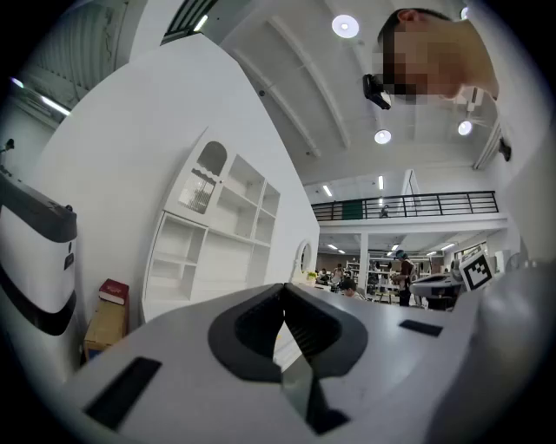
Tell me if the surface at [323, 166] is nearer to the camera than 8.7 metres. (Y/N)
=> Y.
what depth is the surface at [289, 128] at
Give it in m. Leave out the unit.
=> 4.47
distance from camera to the surface at [259, 136] (m)? Leave out the unit.
=> 1.54
